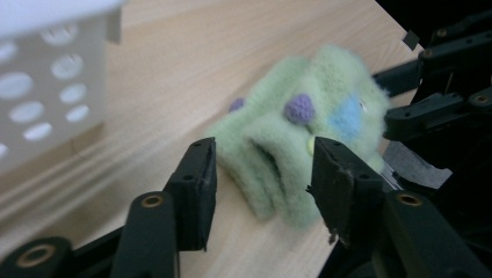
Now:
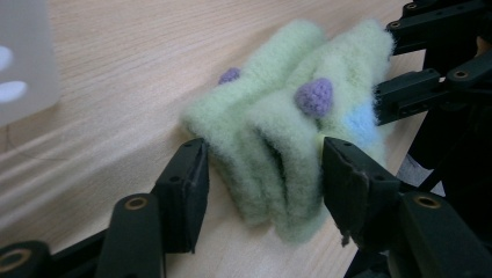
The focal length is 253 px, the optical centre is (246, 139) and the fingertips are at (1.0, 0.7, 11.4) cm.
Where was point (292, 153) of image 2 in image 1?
[279, 153]
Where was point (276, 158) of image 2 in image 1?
[272, 160]
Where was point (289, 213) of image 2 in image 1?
[287, 203]
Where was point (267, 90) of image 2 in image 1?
[264, 113]
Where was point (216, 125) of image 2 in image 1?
[226, 143]
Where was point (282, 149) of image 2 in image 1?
[271, 151]
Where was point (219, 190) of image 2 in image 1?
[234, 193]
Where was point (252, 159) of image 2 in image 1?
[252, 163]
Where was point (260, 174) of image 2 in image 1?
[261, 175]
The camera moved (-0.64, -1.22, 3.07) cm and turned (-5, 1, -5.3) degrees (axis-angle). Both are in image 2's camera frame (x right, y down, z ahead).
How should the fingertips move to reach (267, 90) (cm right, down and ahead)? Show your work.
Match in image 1: (264, 113)
Lens distortion: small
Corrected for the turn = (264, 113) rotated by (5, -1, 5.3) degrees = (263, 92)
Disparity in x = 263 - 267 = -4 px, too small to triangulate
Depth: about 12.1 cm
Right of the camera = (x - centre x) * depth / focal length = (267 - 246) * 12.1 / 253 = 1.0 cm
Down from the camera = (y - centre y) * depth / focal length = (90 - 139) * 12.1 / 253 = -2.3 cm
From the fingertips = (right, down, depth) - fingertips = (1.0, -2.3, 12.1) - (1.0, 0.7, 11.4) = (0.0, -3.0, 0.7) cm
Would closing now pinch that exact spot? no
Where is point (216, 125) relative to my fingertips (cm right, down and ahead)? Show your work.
Match in image 1: (226, 143)
Lens distortion: small
Corrected for the turn = (226, 143) rotated by (5, -1, 5.3) degrees = (222, 119)
Disparity in x = 222 - 216 = 6 px, too small to triangulate
Depth: about 10.3 cm
Right of the camera = (x - centre x) * depth / focal length = (216 - 246) * 10.3 / 253 = -1.2 cm
Down from the camera = (y - centre y) * depth / focal length = (125 - 139) * 10.3 / 253 = -0.6 cm
From the fingertips = (right, down, depth) - fingertips = (-1.2, -0.6, 10.3) - (1.0, 0.7, 11.4) = (-2.2, -1.3, -1.1) cm
Would closing now pinch that exact spot? maybe
